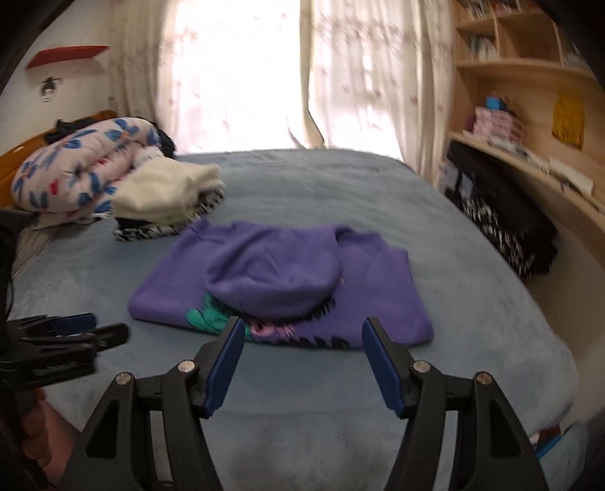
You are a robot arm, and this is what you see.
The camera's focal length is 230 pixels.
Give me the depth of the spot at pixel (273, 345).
295 mm.
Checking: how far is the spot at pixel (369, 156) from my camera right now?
1127 mm.
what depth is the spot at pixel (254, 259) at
362 mm.
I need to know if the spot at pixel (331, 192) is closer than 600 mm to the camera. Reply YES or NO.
NO.
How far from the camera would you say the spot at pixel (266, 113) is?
1150 mm.
